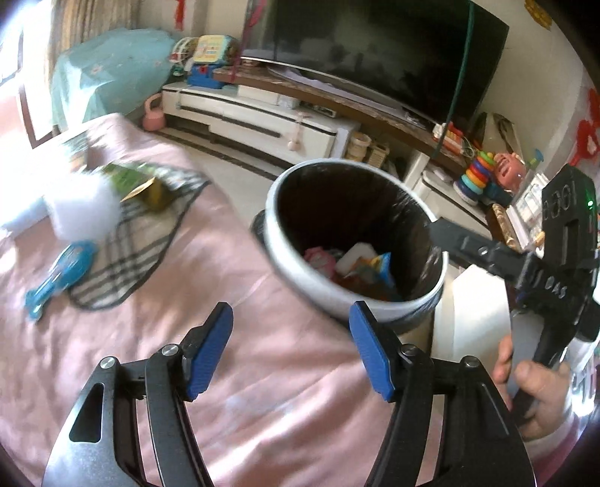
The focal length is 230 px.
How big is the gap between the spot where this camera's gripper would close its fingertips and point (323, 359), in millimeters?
55

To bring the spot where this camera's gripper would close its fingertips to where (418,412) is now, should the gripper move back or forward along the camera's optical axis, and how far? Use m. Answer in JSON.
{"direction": "back", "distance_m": 0.087}

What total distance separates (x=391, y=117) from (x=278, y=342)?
96.6 cm

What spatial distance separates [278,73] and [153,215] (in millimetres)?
1098

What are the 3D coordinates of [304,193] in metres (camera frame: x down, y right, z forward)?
(-0.064, 0.018, 0.277)

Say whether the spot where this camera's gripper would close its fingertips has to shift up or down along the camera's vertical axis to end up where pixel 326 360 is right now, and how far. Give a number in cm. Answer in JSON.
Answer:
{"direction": "down", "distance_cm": 4.7}

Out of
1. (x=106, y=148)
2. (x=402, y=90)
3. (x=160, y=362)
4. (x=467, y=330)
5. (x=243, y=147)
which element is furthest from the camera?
(x=243, y=147)

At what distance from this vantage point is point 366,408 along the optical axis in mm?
129

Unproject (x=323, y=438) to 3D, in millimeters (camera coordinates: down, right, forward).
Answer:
(129, 23, 113)

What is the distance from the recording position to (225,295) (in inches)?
6.62

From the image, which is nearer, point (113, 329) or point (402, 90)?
point (113, 329)

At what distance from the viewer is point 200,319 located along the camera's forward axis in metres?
0.154

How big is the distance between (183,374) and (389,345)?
76 millimetres

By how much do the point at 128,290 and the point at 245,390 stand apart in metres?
0.122

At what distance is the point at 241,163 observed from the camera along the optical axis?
1109mm

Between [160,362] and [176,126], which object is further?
[176,126]

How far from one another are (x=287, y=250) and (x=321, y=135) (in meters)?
0.863

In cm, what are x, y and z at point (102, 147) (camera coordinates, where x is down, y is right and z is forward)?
(-16.4, -31.1, 26.3)

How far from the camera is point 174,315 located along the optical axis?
0.499 ft

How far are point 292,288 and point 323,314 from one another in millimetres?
32

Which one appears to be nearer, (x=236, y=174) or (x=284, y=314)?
(x=284, y=314)

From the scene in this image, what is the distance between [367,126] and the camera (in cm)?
94.2

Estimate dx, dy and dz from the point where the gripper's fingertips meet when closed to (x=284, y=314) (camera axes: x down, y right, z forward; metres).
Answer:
(0.015, -0.003, 0.033)

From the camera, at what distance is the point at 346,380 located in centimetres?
14.0

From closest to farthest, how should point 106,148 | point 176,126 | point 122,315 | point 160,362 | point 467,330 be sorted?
1. point 160,362
2. point 122,315
3. point 106,148
4. point 467,330
5. point 176,126

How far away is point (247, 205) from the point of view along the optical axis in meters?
0.948

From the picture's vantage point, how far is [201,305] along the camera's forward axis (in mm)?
161
